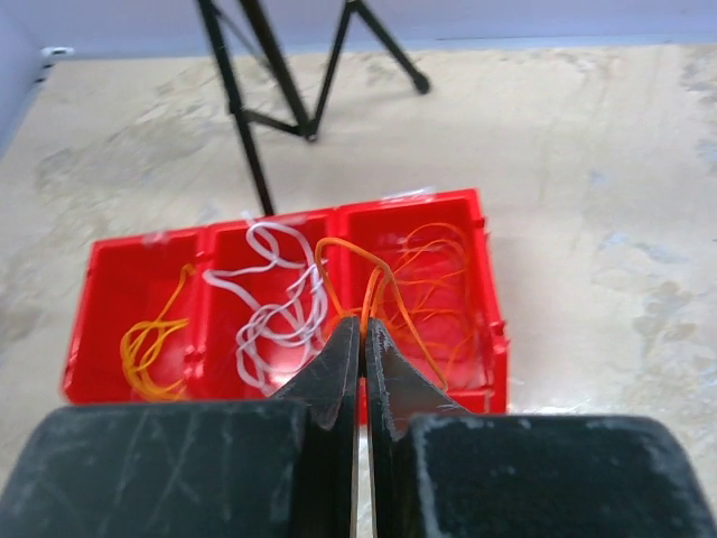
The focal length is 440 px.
[INFO] excess range of the spot at pixel (286, 361) relative to the spot at pixel (382, 343): 0.300 meters
